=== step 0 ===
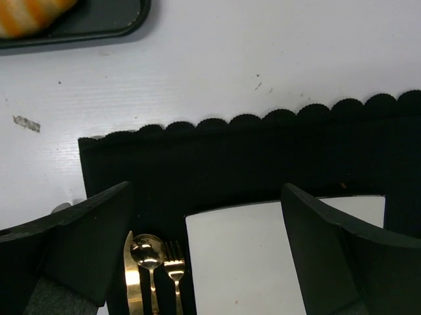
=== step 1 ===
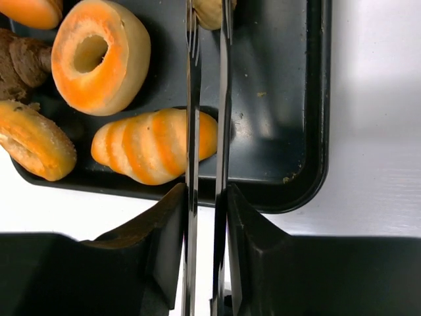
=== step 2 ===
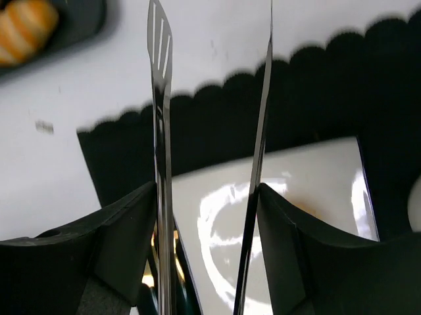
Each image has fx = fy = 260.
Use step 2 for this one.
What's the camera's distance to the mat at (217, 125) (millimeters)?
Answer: 288 millimetres
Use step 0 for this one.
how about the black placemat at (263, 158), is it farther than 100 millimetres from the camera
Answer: yes
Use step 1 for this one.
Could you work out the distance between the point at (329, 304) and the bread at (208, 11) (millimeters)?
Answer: 166 millimetres
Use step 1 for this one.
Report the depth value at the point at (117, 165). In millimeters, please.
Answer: 219 millimetres
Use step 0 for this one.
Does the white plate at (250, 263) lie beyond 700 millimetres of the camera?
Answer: no
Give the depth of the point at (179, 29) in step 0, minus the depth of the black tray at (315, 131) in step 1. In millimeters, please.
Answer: 104 millimetres
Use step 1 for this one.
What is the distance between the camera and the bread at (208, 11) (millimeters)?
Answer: 157 millimetres
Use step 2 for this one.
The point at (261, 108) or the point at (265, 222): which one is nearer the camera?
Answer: the point at (265, 222)
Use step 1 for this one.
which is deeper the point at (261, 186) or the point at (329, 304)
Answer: the point at (261, 186)
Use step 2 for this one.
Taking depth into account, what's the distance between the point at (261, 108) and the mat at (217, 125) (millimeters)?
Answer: 51 millimetres
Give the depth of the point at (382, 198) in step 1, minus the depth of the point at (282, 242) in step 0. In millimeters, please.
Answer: -106 millimetres
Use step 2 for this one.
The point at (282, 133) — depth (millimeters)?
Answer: 269 millimetres
